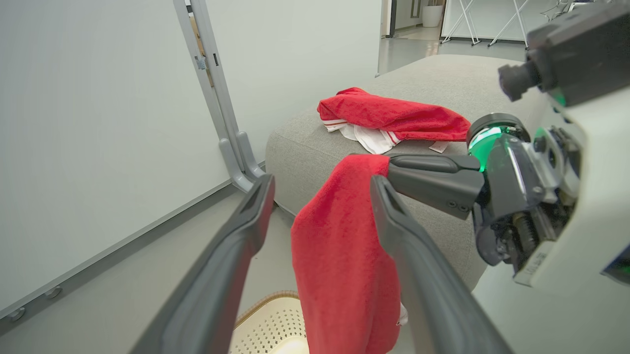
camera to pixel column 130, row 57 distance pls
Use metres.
0.568
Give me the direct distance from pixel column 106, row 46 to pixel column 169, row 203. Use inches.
17.9
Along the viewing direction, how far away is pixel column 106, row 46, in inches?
20.7
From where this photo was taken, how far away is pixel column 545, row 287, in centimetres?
10.0
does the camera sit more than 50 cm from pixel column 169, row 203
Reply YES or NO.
YES
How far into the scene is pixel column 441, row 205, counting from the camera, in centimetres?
13.7
